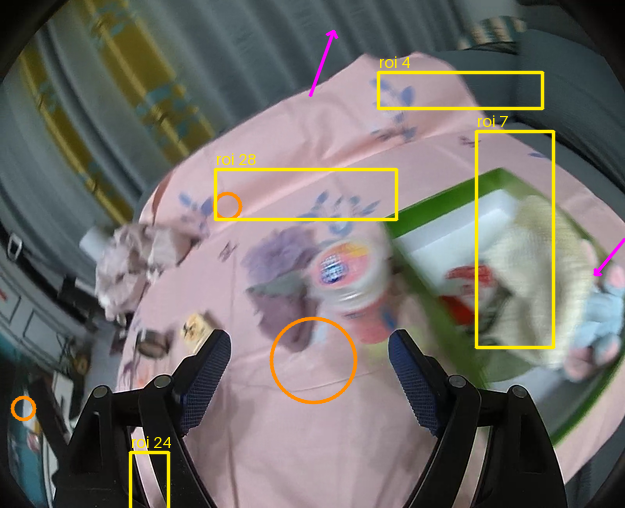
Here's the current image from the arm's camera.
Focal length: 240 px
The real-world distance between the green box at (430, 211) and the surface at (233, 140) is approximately 506 millimeters.
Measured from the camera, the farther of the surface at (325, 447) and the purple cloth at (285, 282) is the purple cloth at (285, 282).
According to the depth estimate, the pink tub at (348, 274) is 184 millimeters from the camera.
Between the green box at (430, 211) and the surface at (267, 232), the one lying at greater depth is the surface at (267, 232).
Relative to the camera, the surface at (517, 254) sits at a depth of 149 millimeters.
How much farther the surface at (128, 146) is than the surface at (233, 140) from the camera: 192 millimeters.
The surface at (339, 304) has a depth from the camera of 184 millimeters.
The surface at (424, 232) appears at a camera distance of 271 millimeters.
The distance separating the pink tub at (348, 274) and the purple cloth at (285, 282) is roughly 129 millimeters.
